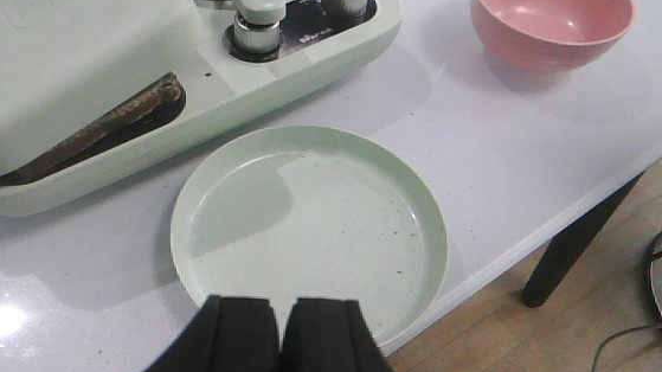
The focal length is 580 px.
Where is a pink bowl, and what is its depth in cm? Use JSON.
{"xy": [550, 11], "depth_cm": 53.6}
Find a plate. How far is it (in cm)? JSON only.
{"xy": [291, 212], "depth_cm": 41.2}
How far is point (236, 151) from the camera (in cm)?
42.7
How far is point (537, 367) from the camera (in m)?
1.193
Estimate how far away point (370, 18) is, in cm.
45.8
